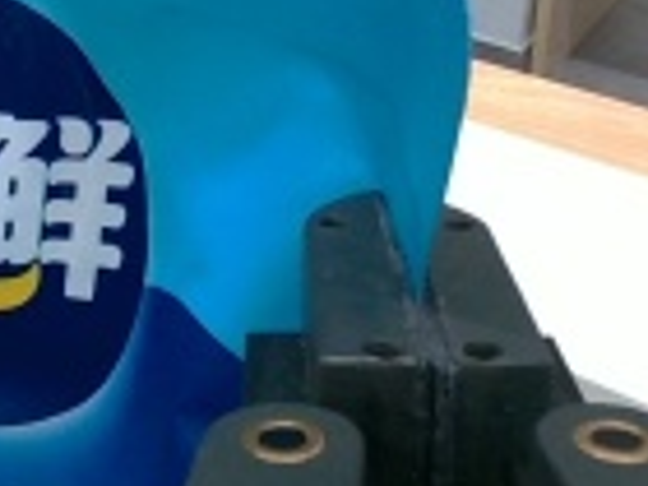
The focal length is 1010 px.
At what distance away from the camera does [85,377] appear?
0.147 meters

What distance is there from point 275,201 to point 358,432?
0.049m

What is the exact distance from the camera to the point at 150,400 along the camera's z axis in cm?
14.1

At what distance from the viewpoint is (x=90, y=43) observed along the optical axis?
4.91 inches

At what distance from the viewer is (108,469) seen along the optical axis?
0.150 meters

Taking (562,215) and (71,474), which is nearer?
(71,474)

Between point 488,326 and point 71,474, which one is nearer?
point 488,326

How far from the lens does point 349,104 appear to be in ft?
0.353

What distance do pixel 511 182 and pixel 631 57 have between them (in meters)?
1.367

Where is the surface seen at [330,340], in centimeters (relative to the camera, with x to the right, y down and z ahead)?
(0.0, 0.8, 8.1)

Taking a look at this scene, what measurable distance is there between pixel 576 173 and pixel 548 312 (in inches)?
4.05

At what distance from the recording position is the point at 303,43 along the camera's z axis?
10.6 centimetres

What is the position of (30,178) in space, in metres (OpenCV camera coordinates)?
(-0.041, -0.009, 0.138)

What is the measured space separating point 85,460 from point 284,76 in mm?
74

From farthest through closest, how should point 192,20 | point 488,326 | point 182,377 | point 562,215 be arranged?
1. point 562,215
2. point 182,377
3. point 192,20
4. point 488,326

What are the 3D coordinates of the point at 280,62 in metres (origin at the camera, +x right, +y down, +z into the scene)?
(-0.005, -0.020, 0.109)

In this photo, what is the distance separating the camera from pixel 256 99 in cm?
11.2

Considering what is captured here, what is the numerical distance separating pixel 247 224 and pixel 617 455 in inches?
2.40

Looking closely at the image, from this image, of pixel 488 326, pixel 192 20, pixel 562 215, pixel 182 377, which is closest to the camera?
pixel 488 326

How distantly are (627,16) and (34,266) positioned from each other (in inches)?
73.88

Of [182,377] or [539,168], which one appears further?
[539,168]

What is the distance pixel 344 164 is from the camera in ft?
0.366

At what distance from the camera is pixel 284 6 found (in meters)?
0.105
